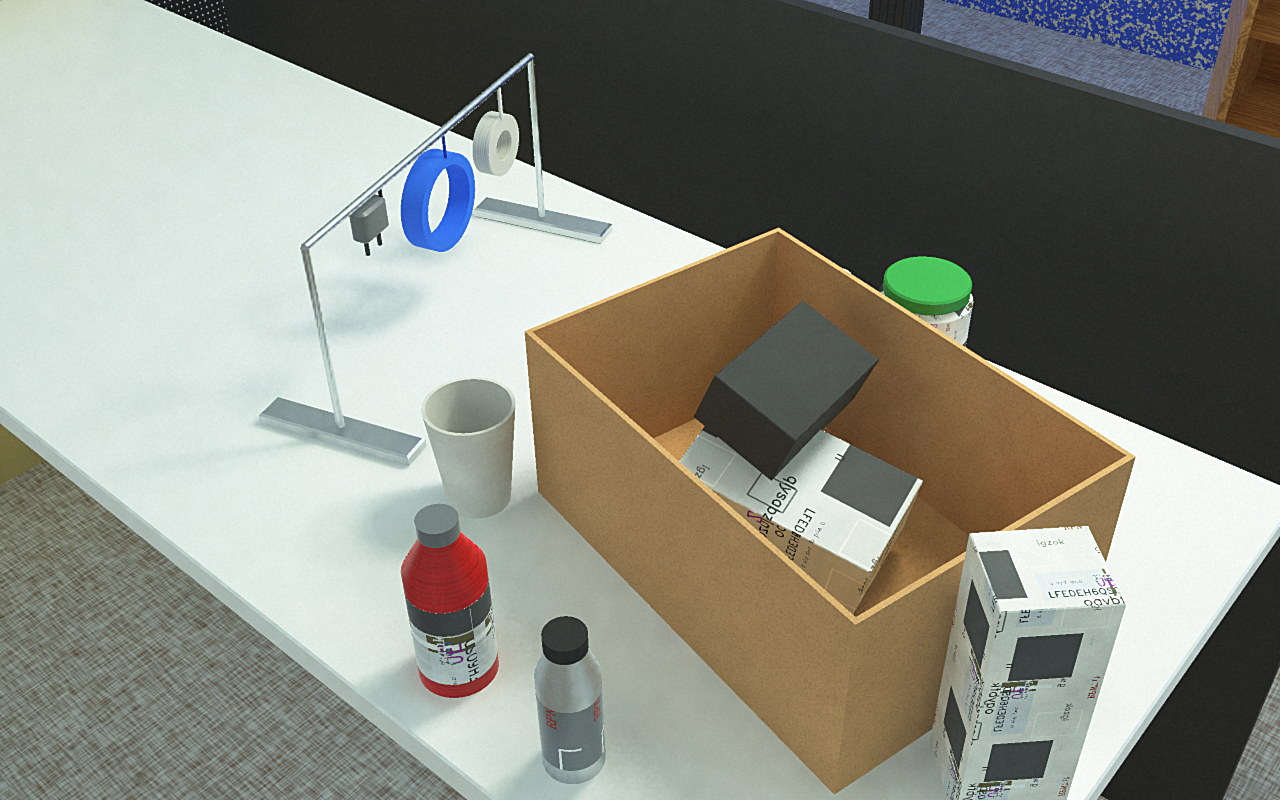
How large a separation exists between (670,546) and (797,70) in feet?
2.66

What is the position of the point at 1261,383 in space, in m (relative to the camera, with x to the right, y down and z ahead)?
(0.646, -0.017, 1.381)

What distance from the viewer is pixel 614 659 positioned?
1.00 m

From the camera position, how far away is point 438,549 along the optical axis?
2.960 feet

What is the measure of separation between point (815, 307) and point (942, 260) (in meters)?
0.16

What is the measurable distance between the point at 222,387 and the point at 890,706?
2.361 ft

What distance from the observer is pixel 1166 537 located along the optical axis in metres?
1.09

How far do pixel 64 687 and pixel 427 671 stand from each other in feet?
4.31

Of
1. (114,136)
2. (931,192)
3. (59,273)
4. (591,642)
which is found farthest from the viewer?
(114,136)

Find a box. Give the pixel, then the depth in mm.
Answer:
[1024,663], 787 mm

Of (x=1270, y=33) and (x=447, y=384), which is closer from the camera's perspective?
(x=447, y=384)

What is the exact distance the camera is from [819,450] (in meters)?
1.03

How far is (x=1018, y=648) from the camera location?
778 mm

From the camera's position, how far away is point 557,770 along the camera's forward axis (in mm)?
907

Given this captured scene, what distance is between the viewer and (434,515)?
905mm

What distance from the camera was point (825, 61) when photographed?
1553mm

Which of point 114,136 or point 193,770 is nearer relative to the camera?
point 114,136

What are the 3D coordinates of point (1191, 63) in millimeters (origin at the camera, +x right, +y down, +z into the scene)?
(1533, -935, 3691)
